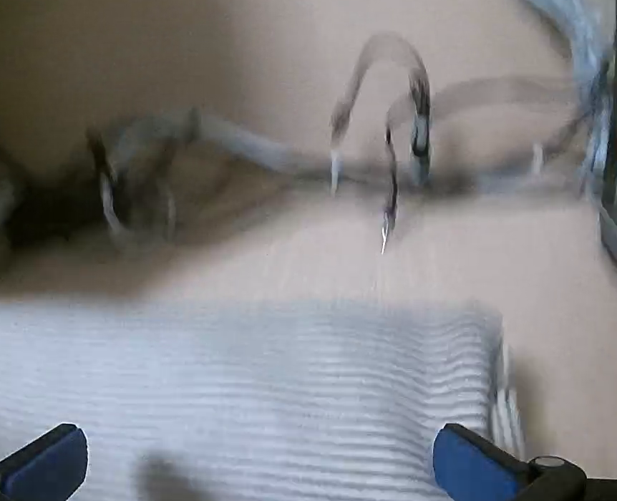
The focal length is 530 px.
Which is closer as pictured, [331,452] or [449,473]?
[449,473]

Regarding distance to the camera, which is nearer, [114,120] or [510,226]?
[510,226]

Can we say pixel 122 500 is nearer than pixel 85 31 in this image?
Yes

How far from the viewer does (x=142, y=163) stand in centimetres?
38.1

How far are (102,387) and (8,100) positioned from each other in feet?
1.230

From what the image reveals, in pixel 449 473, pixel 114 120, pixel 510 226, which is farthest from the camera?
pixel 114 120

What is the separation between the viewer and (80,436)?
11.5 centimetres

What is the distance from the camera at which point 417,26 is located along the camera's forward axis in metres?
0.362

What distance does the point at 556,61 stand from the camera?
0.356 meters

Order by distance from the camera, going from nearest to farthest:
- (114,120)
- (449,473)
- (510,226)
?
(449,473) → (510,226) → (114,120)

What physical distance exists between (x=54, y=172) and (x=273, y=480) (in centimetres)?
41.8

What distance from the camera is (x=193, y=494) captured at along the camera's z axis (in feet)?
0.514

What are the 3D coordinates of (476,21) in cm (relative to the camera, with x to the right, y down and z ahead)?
(12.4, -16.8, 35.4)

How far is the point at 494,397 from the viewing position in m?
0.162

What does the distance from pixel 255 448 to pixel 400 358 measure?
5.5 centimetres

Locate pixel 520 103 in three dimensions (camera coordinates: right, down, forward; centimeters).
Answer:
(15.8, -11.1, 37.1)

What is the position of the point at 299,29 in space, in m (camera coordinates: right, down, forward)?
(-0.004, -0.164, 0.375)

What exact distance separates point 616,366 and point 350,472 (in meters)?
0.180

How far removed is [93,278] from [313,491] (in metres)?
0.273

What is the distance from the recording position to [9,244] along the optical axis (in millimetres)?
416

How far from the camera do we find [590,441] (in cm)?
20.9

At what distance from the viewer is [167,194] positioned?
0.440 m

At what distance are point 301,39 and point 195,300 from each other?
0.205 meters
